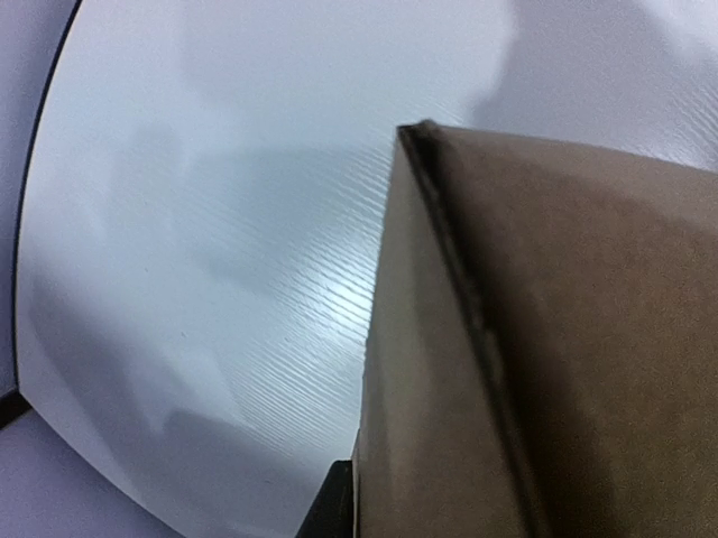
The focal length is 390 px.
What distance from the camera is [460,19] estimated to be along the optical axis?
17.4 cm

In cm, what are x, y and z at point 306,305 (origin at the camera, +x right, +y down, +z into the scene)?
(-2.6, 2.2, 23.8)

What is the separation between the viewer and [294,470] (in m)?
0.281

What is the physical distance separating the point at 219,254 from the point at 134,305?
0.099 meters

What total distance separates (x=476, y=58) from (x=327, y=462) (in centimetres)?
29.1

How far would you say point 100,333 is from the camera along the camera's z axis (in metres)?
0.292

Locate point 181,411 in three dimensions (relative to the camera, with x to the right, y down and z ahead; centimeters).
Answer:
(-14.3, 12.1, 29.2)

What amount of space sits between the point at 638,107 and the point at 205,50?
26.6 centimetres

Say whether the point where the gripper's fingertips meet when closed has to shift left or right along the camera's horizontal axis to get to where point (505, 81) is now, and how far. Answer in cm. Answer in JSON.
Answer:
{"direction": "right", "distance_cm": 8.2}

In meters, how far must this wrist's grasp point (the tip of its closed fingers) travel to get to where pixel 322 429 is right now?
0.182

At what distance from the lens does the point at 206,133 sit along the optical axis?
223 mm

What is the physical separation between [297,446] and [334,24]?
290mm

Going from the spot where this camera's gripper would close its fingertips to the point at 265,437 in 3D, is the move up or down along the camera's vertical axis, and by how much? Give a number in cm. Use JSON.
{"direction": "down", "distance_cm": 7.7}

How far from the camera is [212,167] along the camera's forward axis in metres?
0.228

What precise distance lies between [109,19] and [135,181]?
13.8cm

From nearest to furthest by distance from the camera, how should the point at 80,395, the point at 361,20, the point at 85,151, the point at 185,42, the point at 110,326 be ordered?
the point at 361,20 → the point at 185,42 → the point at 85,151 → the point at 110,326 → the point at 80,395

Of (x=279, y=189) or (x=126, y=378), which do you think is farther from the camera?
(x=126, y=378)

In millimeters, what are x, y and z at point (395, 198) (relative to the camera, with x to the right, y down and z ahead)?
(24, -38, 200)

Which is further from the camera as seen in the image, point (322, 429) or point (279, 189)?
point (322, 429)

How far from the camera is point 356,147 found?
206 millimetres

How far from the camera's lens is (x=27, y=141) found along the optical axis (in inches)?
10.35

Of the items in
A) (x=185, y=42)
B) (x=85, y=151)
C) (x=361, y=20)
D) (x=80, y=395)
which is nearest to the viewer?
(x=361, y=20)

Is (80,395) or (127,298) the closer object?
(127,298)

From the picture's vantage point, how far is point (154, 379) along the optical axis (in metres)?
0.289

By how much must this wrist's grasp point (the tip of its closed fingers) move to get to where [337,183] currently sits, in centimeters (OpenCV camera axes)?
(-0.9, -10.3, 12.2)

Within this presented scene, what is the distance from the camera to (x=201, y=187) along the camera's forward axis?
0.233 metres

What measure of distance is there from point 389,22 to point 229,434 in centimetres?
31.4
